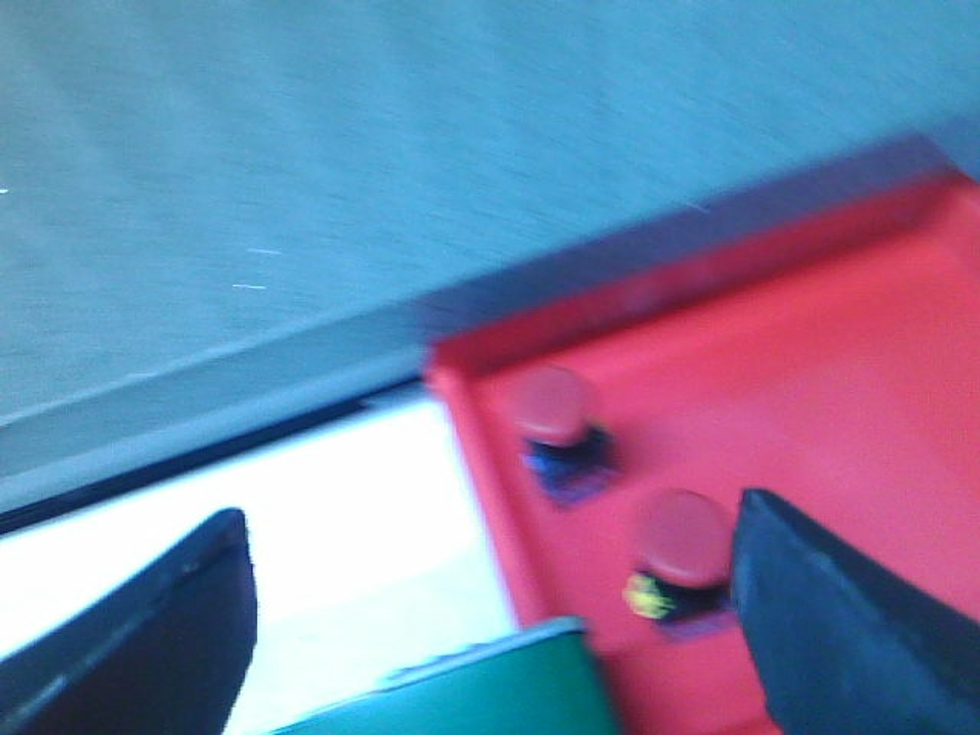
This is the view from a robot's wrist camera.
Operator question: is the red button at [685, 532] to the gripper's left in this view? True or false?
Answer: False.
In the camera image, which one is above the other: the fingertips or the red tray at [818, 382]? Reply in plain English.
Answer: In the camera image, the red tray at [818, 382] is above the fingertips.
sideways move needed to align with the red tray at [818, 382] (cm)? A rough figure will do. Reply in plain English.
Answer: Approximately 17 cm right.
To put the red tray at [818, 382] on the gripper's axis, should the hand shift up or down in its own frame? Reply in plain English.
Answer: You'd move down.
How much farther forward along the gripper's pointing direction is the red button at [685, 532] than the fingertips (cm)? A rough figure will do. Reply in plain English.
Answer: Around 15 cm to go.
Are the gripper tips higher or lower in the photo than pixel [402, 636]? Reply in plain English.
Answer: The gripper tips are higher in the photo.
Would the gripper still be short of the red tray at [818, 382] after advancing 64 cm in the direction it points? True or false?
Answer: False.
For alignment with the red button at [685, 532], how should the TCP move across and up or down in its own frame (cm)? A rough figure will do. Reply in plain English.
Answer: You'd move 7 cm right and 10 cm down.
